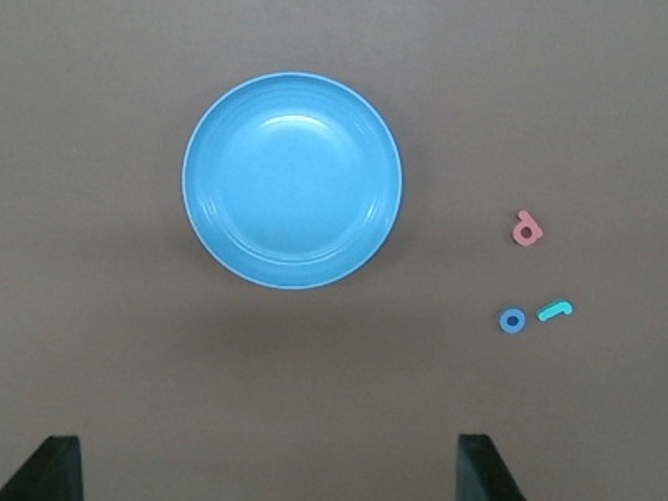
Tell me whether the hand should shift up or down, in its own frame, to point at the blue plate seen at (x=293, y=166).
Up
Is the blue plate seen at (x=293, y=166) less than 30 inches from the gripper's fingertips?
Yep
